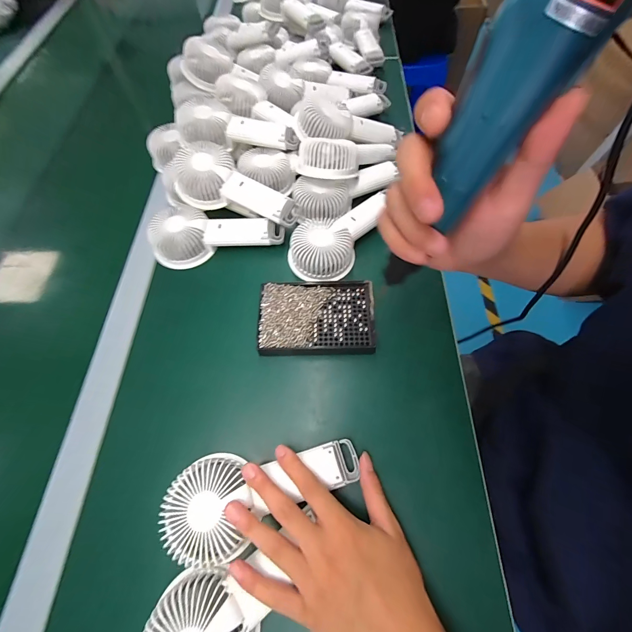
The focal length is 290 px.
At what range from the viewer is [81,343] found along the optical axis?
3.991 ft

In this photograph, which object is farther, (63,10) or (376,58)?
(63,10)

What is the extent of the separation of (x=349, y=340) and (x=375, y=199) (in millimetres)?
212

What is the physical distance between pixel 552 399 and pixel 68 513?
210.6 centimetres

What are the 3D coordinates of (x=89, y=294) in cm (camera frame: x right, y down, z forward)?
(-97.3, -9.4, 125.6)

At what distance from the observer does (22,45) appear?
0.72 metres

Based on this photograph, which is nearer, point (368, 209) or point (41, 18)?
point (368, 209)

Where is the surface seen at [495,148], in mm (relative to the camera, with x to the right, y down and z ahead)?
(95, -89, 155)

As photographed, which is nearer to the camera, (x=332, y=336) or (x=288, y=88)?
(x=332, y=336)

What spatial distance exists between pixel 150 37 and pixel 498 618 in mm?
2131

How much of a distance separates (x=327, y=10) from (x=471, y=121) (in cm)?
75.5

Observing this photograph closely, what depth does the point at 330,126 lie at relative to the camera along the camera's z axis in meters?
0.42

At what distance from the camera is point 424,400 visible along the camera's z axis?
33.5cm

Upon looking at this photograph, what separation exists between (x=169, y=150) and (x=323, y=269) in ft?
1.05

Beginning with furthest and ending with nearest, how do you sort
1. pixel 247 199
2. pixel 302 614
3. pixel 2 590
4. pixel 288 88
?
pixel 2 590
pixel 288 88
pixel 247 199
pixel 302 614

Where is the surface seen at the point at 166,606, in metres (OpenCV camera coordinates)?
(-0.115, 0.225, 0.226)

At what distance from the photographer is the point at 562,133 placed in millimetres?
145

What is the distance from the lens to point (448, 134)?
0.525ft

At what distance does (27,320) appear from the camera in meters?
1.18

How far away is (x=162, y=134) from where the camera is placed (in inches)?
17.93

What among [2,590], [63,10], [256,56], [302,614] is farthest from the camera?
[2,590]

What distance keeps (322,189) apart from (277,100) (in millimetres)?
223

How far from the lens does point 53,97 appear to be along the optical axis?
0.87 meters
